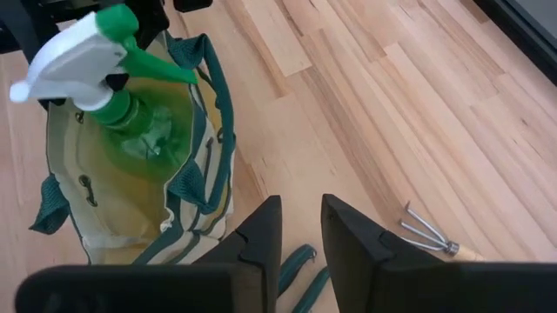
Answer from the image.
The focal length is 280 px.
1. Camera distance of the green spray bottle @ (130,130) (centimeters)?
around 19.7 cm
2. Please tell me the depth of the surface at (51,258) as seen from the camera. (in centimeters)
around 31.8 cm
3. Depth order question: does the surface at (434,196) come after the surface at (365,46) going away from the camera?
no
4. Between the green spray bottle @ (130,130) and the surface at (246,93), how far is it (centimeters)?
around 19.7 cm
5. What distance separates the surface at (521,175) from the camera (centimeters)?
around 31.3 cm
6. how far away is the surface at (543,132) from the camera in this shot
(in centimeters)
around 32.7 cm
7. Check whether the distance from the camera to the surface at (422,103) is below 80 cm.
yes
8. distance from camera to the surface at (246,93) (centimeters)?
around 37.2 cm
